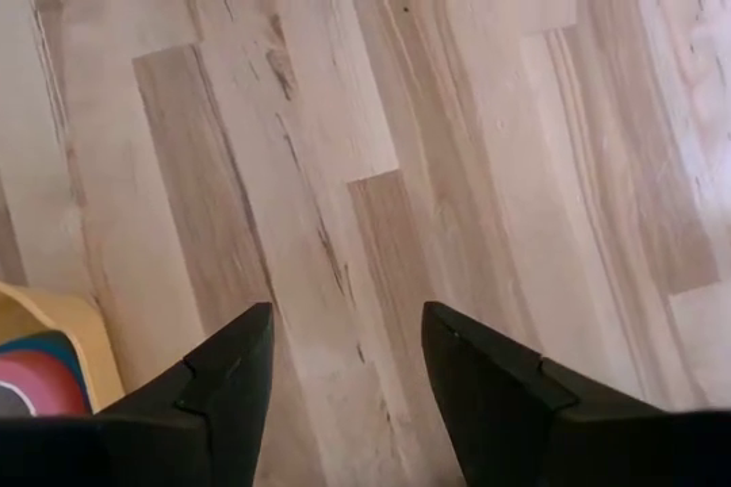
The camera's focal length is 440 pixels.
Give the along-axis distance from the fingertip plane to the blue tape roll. 8.1 cm
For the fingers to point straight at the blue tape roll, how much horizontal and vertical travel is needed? left by 13.6 cm; down by 6.2 cm
